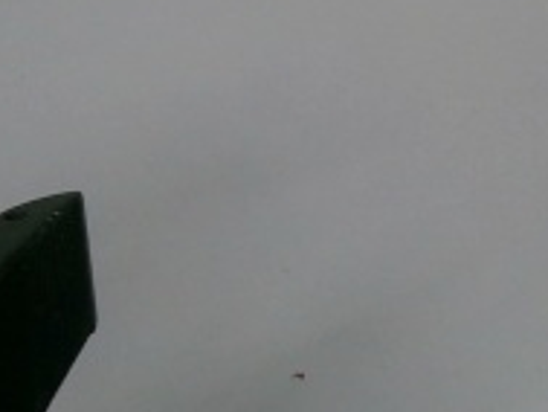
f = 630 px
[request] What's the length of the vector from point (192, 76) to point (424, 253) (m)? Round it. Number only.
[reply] 0.10
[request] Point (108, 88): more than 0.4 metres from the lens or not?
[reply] No.
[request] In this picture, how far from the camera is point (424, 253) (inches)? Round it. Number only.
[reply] 7
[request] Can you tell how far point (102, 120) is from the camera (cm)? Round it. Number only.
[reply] 21
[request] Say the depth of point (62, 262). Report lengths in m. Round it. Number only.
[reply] 0.09
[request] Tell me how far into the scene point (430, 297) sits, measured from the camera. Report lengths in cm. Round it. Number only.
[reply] 18
